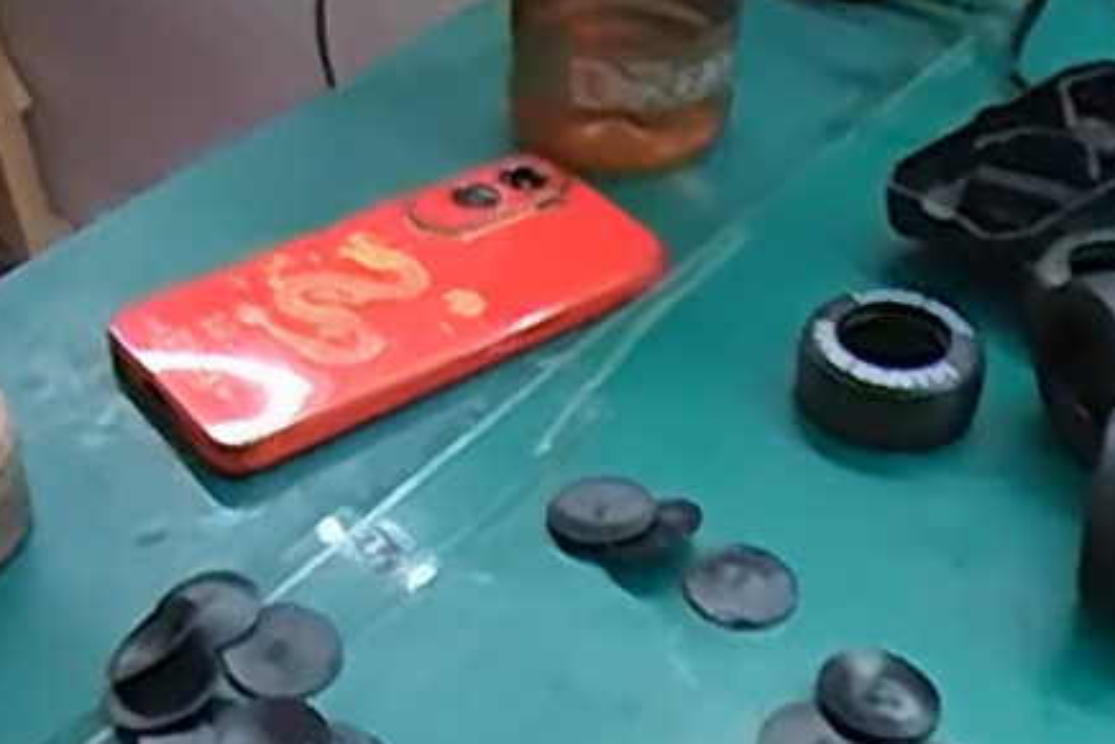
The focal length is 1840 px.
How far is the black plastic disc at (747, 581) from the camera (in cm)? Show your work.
Opposite edges: (682, 588), (798, 588)
Physical span ≈ 2.9 cm
Apparent span = 798 - 682 = 116 px
Distance from the camera = focal length * physical span / apparent span = 1840 * 2.9 / 116 = 46.0 cm
